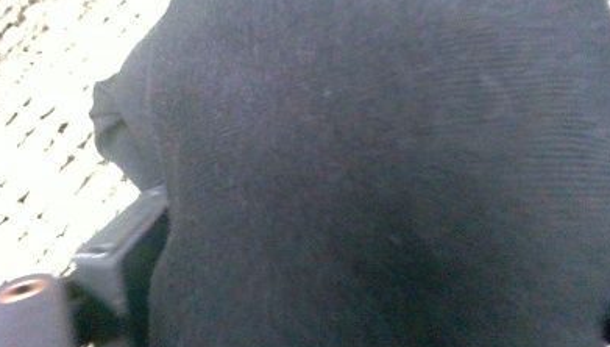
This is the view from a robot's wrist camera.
> Report the depth value at point (83, 21). Report lengths in cm. No need to be exact. Digits only.
12
> Report the depth value at point (81, 155). Report lengths in cm. No need to be exact. Digits only.
11
> Report the depth value at point (33, 253). Report lengths in cm. No need to be exact. Digits only.
11
> Report the depth value at point (148, 172). Report lengths in cm. No need to be exact. Digits only.
10
> Report the depth value at point (39, 264). Report lengths in cm. No need to be exact. Digits only.
11
> Report the depth value at point (78, 28). Report lengths in cm. No need to be exact. Digits only.
12
